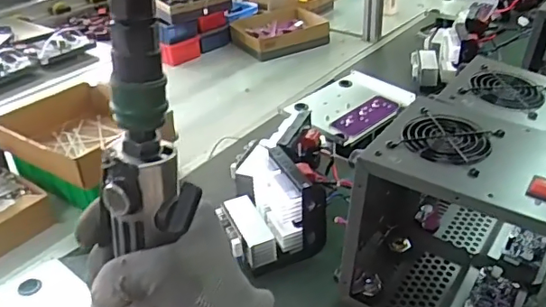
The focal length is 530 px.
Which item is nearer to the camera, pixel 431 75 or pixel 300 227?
pixel 300 227

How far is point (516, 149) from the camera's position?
0.489 meters

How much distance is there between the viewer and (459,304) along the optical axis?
58.4 cm

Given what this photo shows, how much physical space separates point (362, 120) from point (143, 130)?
2.003 feet

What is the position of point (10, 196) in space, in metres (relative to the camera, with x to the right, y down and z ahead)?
(-0.371, 0.061, 0.778)

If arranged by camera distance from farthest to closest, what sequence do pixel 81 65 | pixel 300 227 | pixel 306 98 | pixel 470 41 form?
1. pixel 81 65
2. pixel 470 41
3. pixel 306 98
4. pixel 300 227

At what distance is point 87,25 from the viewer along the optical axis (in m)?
1.693

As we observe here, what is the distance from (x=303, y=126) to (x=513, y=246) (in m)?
0.327

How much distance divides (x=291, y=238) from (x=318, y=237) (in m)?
0.038

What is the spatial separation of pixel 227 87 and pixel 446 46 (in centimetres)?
47.1

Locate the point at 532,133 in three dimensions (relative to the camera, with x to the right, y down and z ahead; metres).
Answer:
(0.255, -0.020, 0.506)

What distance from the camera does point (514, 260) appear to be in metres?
0.633

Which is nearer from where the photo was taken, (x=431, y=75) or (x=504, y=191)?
(x=504, y=191)

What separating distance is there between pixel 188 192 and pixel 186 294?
0.054 meters

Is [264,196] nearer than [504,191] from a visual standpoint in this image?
No

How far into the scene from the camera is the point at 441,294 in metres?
0.611

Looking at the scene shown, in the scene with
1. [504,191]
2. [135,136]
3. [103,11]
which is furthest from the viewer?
[103,11]

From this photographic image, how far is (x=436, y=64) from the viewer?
105.4 cm

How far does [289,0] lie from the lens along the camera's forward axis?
4.728 feet

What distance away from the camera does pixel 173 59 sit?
1.262 m

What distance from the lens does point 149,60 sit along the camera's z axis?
260 mm

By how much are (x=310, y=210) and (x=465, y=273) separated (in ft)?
0.665

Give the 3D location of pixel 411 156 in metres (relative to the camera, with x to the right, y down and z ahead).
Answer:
(0.130, 0.003, 0.493)
